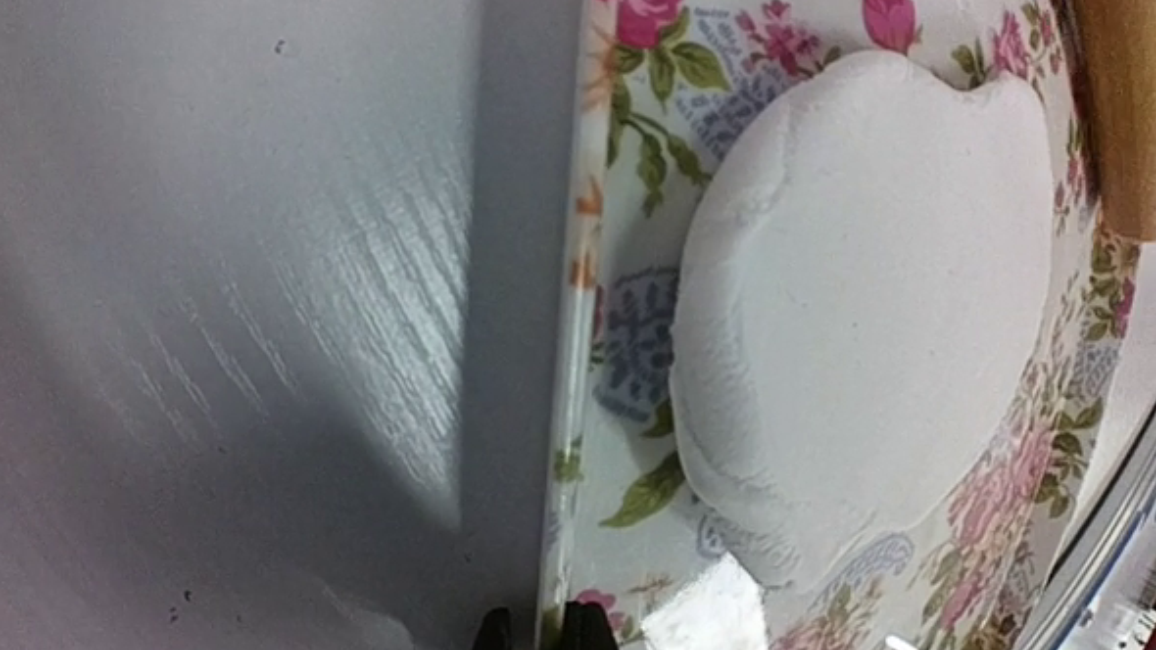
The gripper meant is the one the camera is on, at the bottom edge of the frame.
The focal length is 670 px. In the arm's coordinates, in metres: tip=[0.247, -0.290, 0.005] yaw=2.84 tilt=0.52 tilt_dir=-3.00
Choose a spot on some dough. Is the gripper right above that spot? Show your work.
Dough: pixel (863, 288)
Where the gripper would land: (532, 615)
Gap right in the picture: about 0.049 m
Gap up in the picture: about 0.051 m
Picture right, in the arm's axes = (cos(yaw), sin(yaw)) = (cos(2.84), sin(2.84)) = (-0.955, 0.297)
Picture up, in the arm's axes = (-sin(yaw), cos(yaw)) = (-0.297, -0.955)
Move = gap right * picture right + gap up * picture up = 0.049 * (-0.955, 0.297) + 0.051 * (-0.297, -0.955) = (-0.062, -0.034) m
New position = tip + move = (0.247, -0.290) + (-0.062, -0.034) = (0.185, -0.324) m
Distance to move = sqrt((-0.062)^2 + (-0.034)^2) = 0.071 m
Lined up (within 0.02 m)? 0.071 >= 0.02, so no
